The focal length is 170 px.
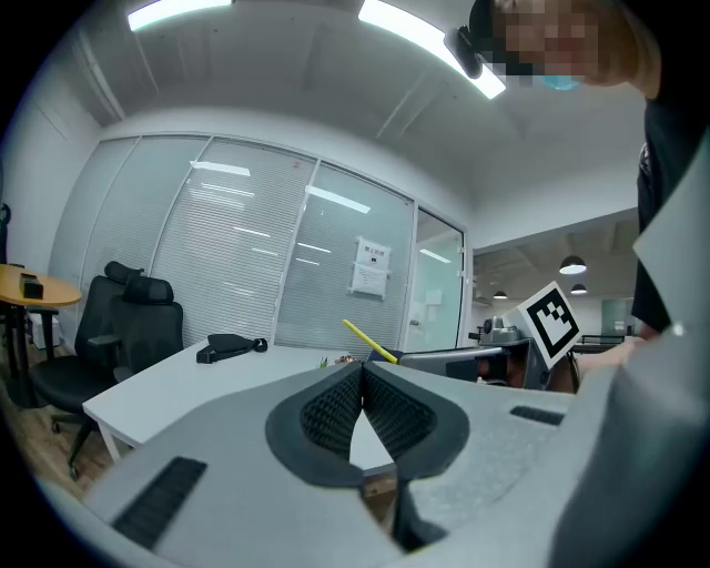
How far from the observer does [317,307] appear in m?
1.235

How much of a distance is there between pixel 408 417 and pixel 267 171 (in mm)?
1665

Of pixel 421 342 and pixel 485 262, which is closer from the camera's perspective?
pixel 421 342

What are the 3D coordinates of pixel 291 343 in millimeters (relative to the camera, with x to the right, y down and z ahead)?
(-483, 446, 1139)

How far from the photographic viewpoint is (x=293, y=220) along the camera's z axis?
3.978 feet

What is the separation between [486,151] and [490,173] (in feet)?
1.132

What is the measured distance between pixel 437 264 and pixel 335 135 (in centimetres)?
179.1

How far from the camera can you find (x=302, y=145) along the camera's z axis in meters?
1.266

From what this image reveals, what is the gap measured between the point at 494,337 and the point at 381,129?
229.7 centimetres

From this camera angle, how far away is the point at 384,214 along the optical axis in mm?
1525

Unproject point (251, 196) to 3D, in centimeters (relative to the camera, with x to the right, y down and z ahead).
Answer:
(-82.7, -67.0, 109.7)

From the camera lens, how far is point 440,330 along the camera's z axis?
1748mm

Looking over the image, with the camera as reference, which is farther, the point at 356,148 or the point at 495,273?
the point at 495,273

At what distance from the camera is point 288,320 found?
1.150 m

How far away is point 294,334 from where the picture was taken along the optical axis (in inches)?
45.45

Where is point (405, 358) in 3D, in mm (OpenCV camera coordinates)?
(52, 83, 169)

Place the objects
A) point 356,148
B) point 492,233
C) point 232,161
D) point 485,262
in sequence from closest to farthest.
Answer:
1. point 232,161
2. point 356,148
3. point 492,233
4. point 485,262

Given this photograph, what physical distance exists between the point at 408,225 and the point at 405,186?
47.4 centimetres

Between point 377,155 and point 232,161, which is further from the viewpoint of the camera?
point 377,155

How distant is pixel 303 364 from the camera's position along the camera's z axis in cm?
86.1

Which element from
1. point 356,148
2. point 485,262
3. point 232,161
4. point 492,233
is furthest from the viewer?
point 485,262

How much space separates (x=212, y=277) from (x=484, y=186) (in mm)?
3366

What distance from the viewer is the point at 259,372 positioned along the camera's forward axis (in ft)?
2.114
